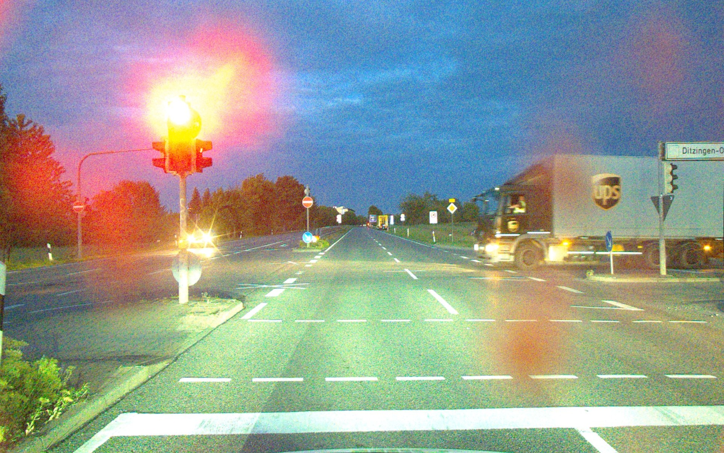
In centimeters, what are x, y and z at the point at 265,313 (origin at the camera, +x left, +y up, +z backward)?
(178, -150, -1051)

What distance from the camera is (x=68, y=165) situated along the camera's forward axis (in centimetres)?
3412

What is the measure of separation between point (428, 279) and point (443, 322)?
762 cm

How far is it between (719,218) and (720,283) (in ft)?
23.5

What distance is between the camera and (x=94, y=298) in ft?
43.4

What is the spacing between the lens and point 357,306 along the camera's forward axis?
11640mm

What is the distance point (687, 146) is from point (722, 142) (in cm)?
109

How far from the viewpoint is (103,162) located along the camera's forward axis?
115ft

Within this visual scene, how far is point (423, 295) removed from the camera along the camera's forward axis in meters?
13.4

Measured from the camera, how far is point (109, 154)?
34.8 m

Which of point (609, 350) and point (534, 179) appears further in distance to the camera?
point (534, 179)

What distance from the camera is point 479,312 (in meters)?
10.9

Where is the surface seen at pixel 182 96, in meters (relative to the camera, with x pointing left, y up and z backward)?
(3.24, 2.10, -10.66)

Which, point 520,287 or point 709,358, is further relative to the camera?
point 520,287

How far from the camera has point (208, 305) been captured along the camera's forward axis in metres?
10.5

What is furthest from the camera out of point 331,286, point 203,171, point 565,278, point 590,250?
point 590,250

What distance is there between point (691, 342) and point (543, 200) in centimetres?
1400

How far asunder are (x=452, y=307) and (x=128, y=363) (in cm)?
656

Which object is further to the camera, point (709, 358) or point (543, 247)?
point (543, 247)

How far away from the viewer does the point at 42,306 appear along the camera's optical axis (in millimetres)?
12069

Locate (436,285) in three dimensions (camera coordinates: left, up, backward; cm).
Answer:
(-176, -153, -1561)

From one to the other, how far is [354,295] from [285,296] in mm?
1510

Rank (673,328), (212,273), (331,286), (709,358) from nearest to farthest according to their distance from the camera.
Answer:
(709,358), (673,328), (331,286), (212,273)
